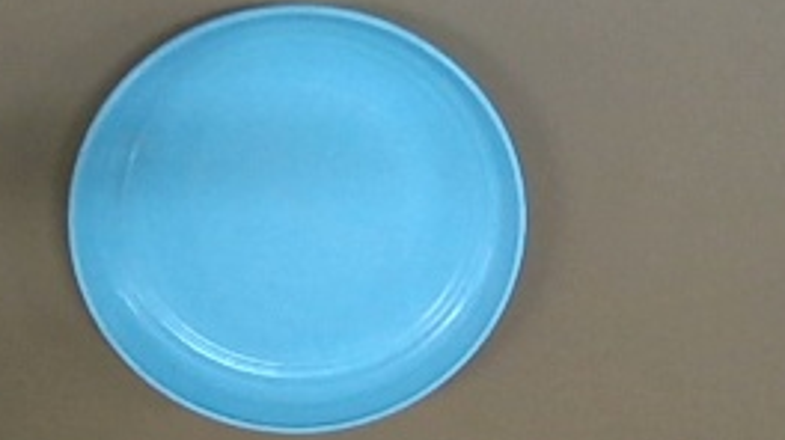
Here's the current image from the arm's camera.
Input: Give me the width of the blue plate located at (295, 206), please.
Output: 19.8 cm
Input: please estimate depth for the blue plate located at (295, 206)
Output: 52.1 cm
